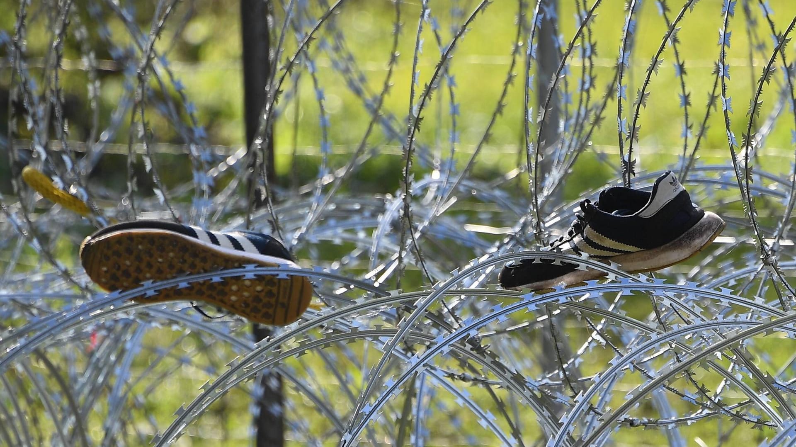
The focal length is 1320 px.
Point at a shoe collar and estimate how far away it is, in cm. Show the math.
Pixel: (640, 197)
Edge pixels: (598, 207), (684, 188)
Size in the image = √((684 - 598)² + (207 - 188)²) = 88 px
True size ≈ 10.3 cm
Distance from the camera = focal length · true size / size in the image = 1320 · 10.3 / 88 = 154.5 cm
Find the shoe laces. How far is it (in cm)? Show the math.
Pixel: (577, 224)
Edge pixels: (556, 247), (592, 203)
Size in the image = √((592 - 556)² + (247 - 203)²) = 57 px
True size ≈ 6.5 cm
Distance from the camera = focal length · true size / size in the image = 1320 · 6.5 / 57 = 150.5 cm
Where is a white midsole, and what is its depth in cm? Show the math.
Pixel: (212, 247)
Edge pixels: (83, 242), (300, 268)
Size in the image = √((300 - 83)² + (268 - 242)²) = 219 px
True size ≈ 25.4 cm
Distance from the camera = focal length · true size / size in the image = 1320 · 25.4 / 219 = 153.1 cm
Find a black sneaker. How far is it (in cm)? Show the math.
Pixel: (195, 256)
Edge pixels: (82, 244), (311, 292)
Size in the image = √((311 - 82)² + (292 - 244)²) = 234 px
True size ≈ 27.0 cm
Distance from the camera = focal length · true size / size in the image = 1320 · 27.0 / 234 = 152.3 cm
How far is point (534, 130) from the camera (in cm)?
147.5
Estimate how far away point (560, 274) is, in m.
1.51
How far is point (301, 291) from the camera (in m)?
1.50
